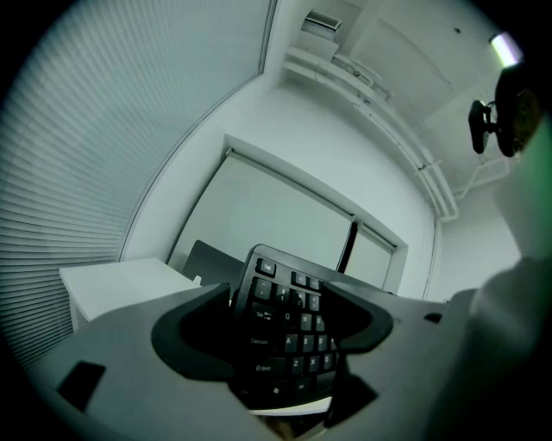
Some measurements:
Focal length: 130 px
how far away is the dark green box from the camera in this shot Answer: not in this picture
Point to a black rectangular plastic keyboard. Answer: 289,332
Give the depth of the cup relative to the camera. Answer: no cup in view
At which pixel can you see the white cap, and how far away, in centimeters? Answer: can't see any white cap
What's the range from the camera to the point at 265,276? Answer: 10.3 centimetres
